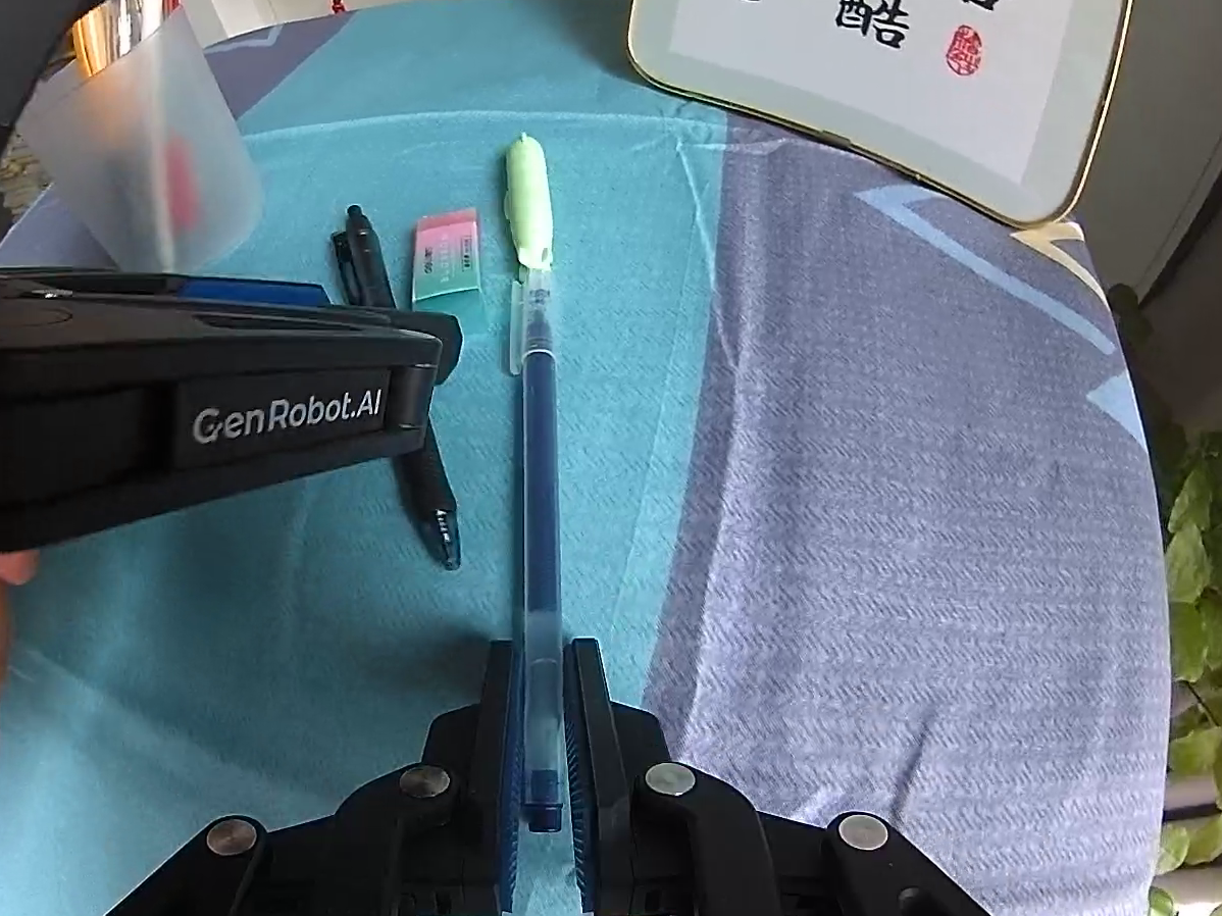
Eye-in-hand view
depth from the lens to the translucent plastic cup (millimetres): 160
